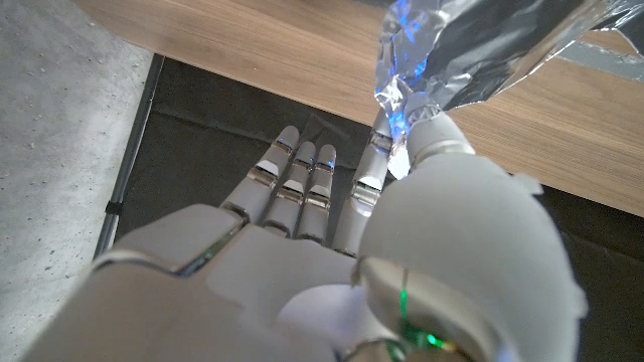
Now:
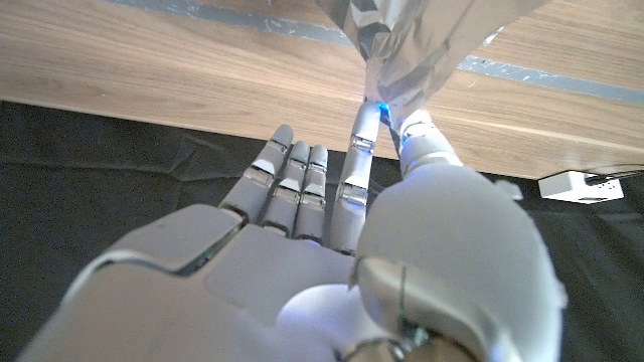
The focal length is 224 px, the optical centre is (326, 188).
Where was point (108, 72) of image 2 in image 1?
[271, 52]
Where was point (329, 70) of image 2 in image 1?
[548, 93]
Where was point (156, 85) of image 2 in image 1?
[311, 70]
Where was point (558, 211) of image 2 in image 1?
out of view
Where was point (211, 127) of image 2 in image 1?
[342, 111]
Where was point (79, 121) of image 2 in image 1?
[223, 84]
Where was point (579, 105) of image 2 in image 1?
out of view
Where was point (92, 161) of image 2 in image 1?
[231, 126]
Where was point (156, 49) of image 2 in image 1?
[337, 40]
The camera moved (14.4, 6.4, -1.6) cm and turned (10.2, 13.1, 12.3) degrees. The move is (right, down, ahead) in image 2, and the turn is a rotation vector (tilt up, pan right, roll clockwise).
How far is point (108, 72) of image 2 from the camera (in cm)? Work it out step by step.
Match in image 1: (271, 52)
Lens distortion: small, but non-square pixels can throw off triangulation
Depth ≈ 33.8 cm
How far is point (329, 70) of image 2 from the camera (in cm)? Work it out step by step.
Match in image 1: (548, 93)
Lens distortion: small, but non-square pixels can throw off triangulation
Depth ≈ 30.5 cm
